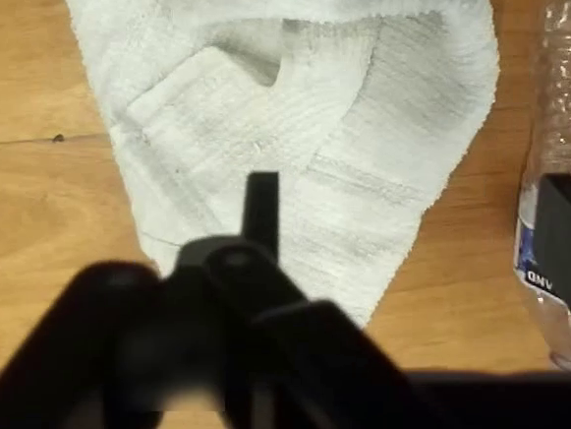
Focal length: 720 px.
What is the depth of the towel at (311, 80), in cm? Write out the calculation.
Physical size ≈ 18.8 cm
Edges: (111, 144), (494, 22)
Apparent size = √((494 - 111)² + (144 - 22)²) = 402 px
Depth = focal length · physical size / apparent size = 720 · 18.8 / 402 = 33.7 cm
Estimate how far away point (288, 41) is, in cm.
34.3
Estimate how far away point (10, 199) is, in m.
0.392
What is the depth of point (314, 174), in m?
0.362
